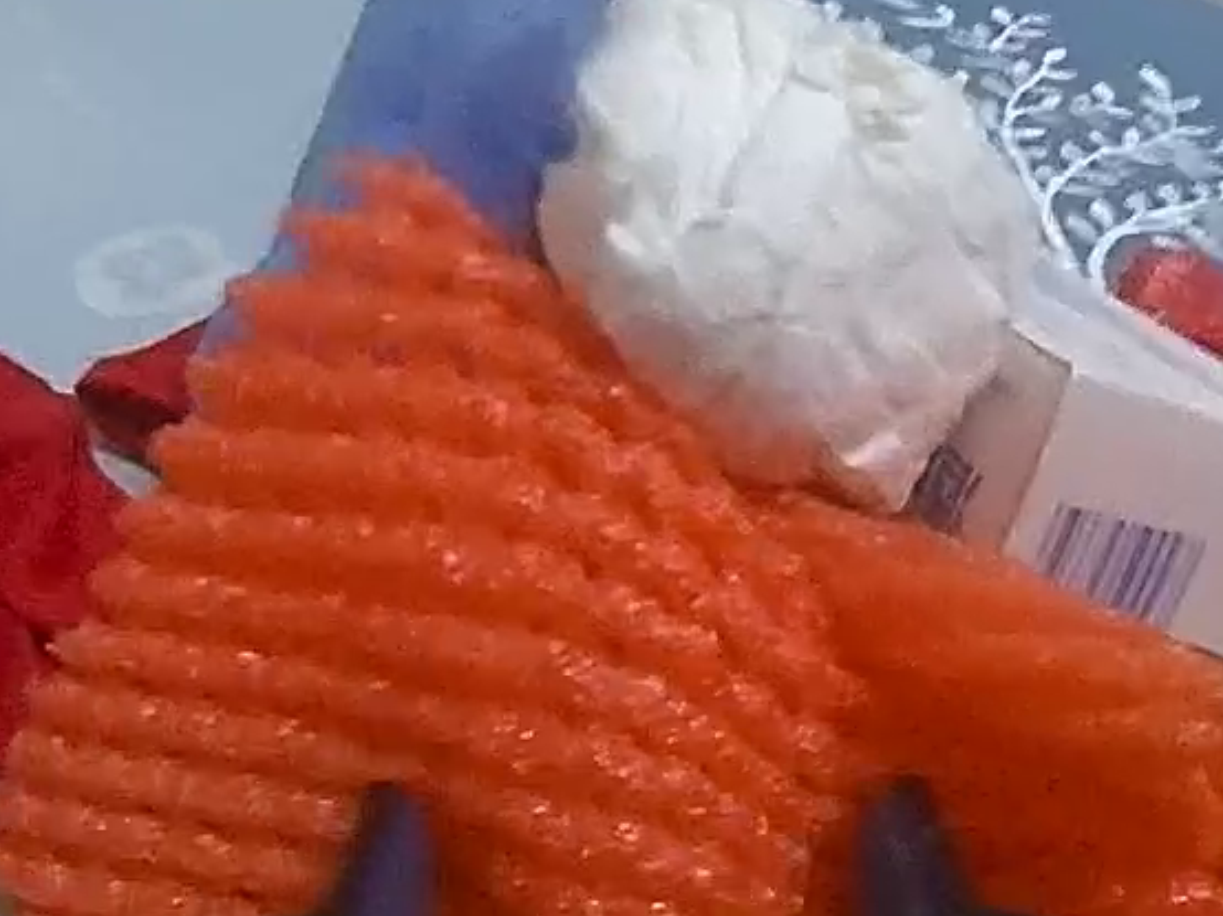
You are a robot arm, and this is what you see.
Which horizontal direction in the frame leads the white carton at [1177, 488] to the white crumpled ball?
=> Left
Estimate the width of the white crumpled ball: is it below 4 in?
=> Yes
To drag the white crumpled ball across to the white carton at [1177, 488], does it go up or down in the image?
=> Down
